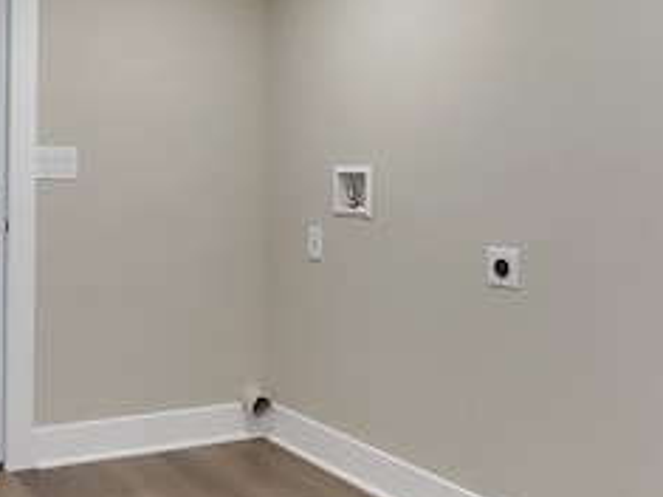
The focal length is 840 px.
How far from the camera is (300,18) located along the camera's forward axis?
11.6 feet

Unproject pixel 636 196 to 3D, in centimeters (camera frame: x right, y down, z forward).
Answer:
(76, -15, 242)

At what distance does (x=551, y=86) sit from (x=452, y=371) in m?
0.97

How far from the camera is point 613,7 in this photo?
2431mm

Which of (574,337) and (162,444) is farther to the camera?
(162,444)

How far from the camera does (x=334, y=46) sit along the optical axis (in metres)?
3.37

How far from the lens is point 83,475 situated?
3132mm

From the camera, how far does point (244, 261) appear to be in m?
3.73

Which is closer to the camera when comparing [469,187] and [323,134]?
[469,187]

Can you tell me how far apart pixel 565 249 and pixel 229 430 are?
5.74ft

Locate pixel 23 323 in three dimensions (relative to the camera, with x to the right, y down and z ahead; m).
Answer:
(-1.19, 0.29, 3.09)

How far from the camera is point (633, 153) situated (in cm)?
241

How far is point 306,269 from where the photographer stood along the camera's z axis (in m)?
3.57

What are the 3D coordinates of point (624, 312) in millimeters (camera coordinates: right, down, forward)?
(742, 158, 2469)

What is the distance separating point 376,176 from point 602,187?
35.9 inches

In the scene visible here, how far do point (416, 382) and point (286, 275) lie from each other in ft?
2.78

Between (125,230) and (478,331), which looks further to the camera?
(125,230)

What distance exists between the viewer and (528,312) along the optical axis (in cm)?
270

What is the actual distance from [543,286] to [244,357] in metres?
1.52

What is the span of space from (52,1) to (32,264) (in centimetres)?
103

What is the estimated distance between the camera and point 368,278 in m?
3.26
